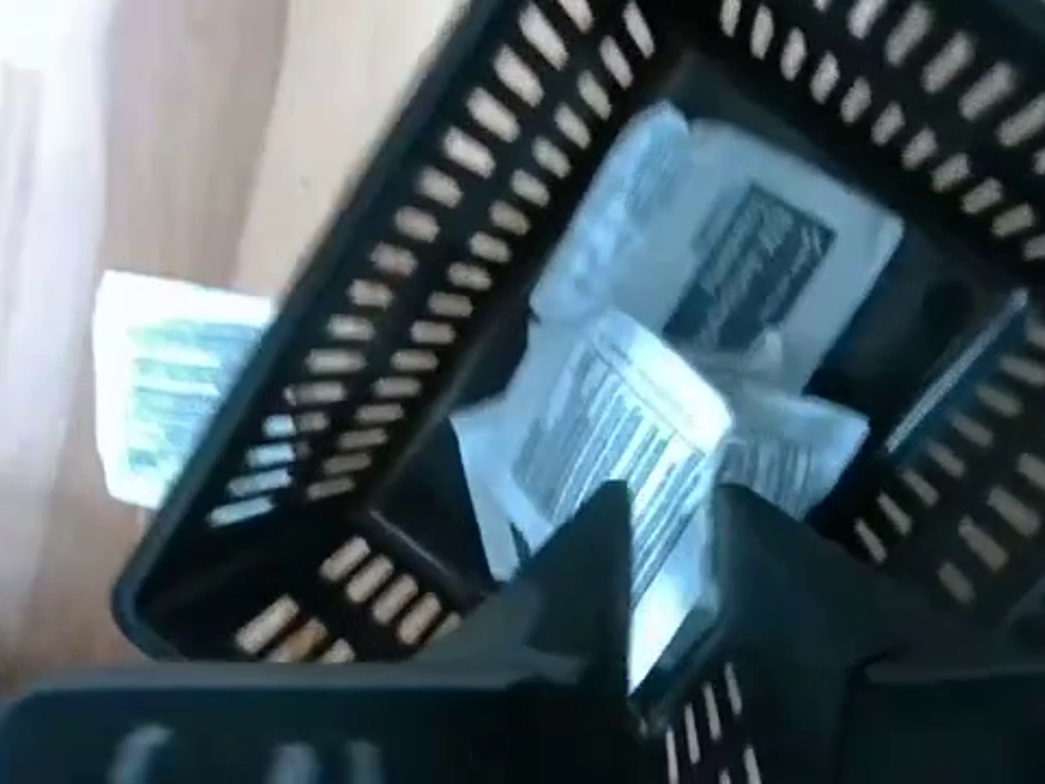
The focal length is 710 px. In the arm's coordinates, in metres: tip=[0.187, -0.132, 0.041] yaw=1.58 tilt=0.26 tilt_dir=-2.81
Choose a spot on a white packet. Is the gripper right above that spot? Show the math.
White packet: pixel (177, 329)
Spot straight below the gripper: (679, 500)
Gap right in the picture ≈ -0.118 m
Gap up in the picture ≈ 0.030 m
Picture right, in the arm's axes = (cos(yaw), sin(yaw)) = (cos(1.58), sin(1.58)) = (-0.009, 1.000)
Picture up, in the arm's axes = (-sin(yaw), cos(yaw)) = (-1.000, -0.009)
Move = gap right × picture right + gap up × picture up = -0.118 × (-0.009, 1.000) + 0.030 × (-1.000, -0.009) = (-0.029, -0.118) m
Goal = tip + move = (0.187, -0.132) + (-0.029, -0.118) = (0.158, -0.250) m
Distance to move = √((-0.029)² + (-0.118)²) = 0.122 m
Lined up (within 0.02 m)? 0.122 ≥ 0.02, so no
